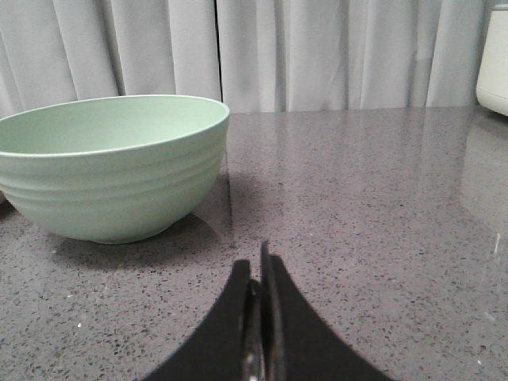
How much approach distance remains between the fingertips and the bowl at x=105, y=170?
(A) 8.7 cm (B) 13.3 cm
B
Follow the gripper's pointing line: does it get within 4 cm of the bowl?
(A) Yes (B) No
B
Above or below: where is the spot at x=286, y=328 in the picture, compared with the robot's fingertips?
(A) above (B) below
B
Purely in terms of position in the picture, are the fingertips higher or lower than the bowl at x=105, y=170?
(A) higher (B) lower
B
